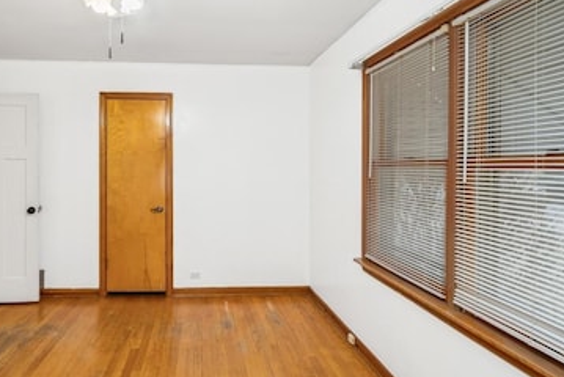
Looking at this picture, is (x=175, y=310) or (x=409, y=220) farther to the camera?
(x=175, y=310)

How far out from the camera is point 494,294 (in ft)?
5.61

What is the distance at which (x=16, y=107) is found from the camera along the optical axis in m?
3.20

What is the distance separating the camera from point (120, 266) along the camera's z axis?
3715 mm

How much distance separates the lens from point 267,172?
400 cm

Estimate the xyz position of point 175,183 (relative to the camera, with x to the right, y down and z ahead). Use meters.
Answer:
(-1.15, -0.07, 3.78)

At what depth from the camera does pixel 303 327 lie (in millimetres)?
3274

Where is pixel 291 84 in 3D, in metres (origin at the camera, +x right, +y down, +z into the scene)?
(0.06, -1.14, 3.99)

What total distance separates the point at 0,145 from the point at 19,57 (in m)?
0.90

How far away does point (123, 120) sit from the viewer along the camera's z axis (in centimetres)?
363

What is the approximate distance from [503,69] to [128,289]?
3.61 m

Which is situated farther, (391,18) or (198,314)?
(198,314)

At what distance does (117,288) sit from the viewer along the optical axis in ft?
12.2

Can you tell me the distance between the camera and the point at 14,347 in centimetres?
258

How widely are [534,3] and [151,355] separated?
2.86m

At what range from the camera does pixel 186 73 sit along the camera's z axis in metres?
3.72

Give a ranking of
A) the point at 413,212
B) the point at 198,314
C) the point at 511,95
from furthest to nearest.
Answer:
the point at 198,314, the point at 413,212, the point at 511,95

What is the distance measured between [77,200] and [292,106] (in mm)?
2460

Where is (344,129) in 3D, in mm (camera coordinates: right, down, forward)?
(473, -497, 3117)

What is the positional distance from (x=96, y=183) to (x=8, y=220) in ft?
2.88

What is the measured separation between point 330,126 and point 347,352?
1.82m

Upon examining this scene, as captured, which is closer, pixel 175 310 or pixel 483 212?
pixel 483 212

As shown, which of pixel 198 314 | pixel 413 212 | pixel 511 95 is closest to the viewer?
pixel 511 95
